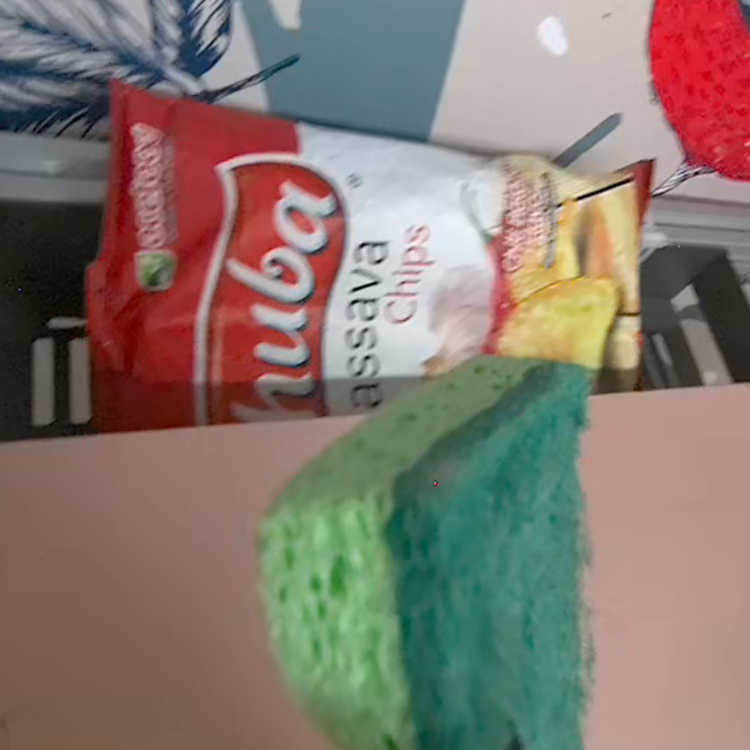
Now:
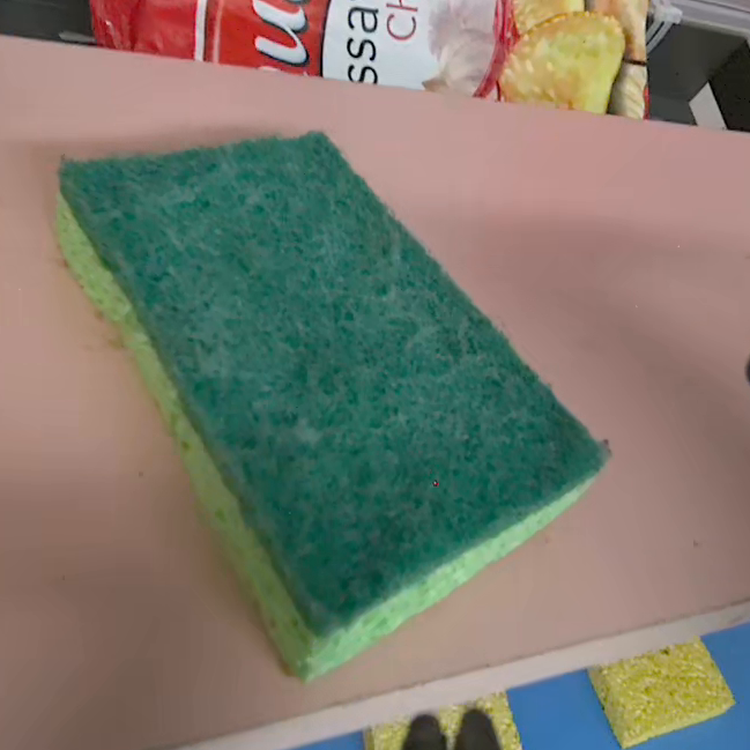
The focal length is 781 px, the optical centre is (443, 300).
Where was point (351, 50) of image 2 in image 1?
[351, 340]
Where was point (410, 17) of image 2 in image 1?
[409, 302]
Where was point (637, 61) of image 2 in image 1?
[630, 313]
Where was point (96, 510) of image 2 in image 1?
out of view
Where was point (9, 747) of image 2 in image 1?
out of view
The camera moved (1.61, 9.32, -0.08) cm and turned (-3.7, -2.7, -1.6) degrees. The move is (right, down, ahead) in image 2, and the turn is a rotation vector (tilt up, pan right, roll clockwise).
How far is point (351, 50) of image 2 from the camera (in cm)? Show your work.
Match in image 1: (351, 340)
Lens distortion: small, but non-square pixels can throw off triangulation
Estimated depth ~ 33.2 cm
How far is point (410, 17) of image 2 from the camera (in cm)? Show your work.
Match in image 1: (409, 302)
Lens distortion: small, but non-square pixels can throw off triangulation
Estimated depth ~ 33.8 cm
